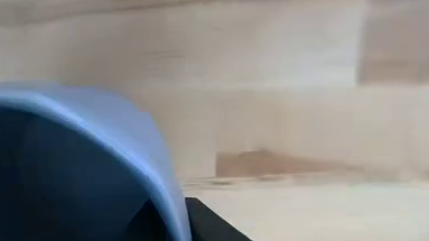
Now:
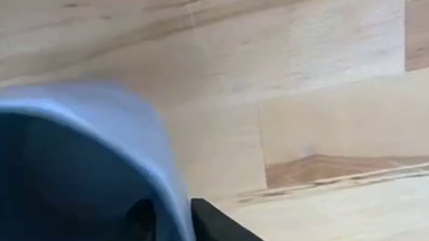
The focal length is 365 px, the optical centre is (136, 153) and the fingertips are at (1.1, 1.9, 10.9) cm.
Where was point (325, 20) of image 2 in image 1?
[292, 22]
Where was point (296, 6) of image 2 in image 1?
[268, 3]
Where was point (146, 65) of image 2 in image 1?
[115, 36]
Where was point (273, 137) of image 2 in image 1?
[228, 127]
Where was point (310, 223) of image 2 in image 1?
[252, 216]
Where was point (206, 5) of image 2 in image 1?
out of view
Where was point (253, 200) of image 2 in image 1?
[200, 186]
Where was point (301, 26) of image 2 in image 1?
[270, 24]
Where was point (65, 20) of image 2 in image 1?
out of view
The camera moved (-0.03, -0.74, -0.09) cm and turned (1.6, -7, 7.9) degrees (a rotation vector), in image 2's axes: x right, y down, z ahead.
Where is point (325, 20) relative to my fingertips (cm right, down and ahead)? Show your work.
In image 1: (292, 22)
Lens distortion: small
Corrected for the turn = (292, 22) rotated by (-1.6, 7, -7.9) degrees = (325, 2)
Parallax in y = 2 - 20 = -18 px
Pixels from centre = 2 - 153 = -151 px
Depth = (focal length × move down - pixels from centre × move ahead) / parallax = (365 × (-0.74) - (-151) × (-0.09)) / (-18) = (-270.1 - 13.59) / (-18) = -283.69 / (-18) = 15.8 cm
Right of the camera = (x - centre x) × depth / focal length = (325 - 136) × 15.8 / 365 = 8.2 cm
Down from the camera = (y - centre y) × depth / focal length = (20 - 153) × 15.8 / 365 = -5.8 cm
From the fingertips = (right, down, depth) - fingertips = (8.2, -5.8, 15.8) - (1.1, 1.9, 10.9) = (7.1, -7.7, 4.9) cm
Is that point where the fingertips would close? no
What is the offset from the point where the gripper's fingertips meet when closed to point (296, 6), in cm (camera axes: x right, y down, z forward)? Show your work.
In image 1: (268, 3)
Lens distortion: small
Corrected for the turn = (268, 3) rotated by (-1.6, 7, -7.9) degrees = (296, -13)
Parallax in y = -13 - 6 = -19 px
Pixels from centre = -13 - 153 = -166 px
Depth = (focal length × move down - pixels from centre × move ahead) / parallax = (365 × (-0.74) - (-166) × (-0.09)) / (-19) = (-270.1 - 14.94) / (-19) = -285.04 / (-19) = 15.0 cm
Right of the camera = (x - centre x) × depth / focal length = (296 - 136) × 15.0 / 365 = 6.6 cm
Down from the camera = (y - centre y) × depth / focal length = (6 - 153) × 15.0 / 365 = -6.0 cm
From the fingertips = (right, down, depth) - fingertips = (6.6, -6.0, 15.0) - (1.1, 1.9, 10.9) = (5.5, -7.9, 4.1) cm
Is that point where the fingertips would close? no
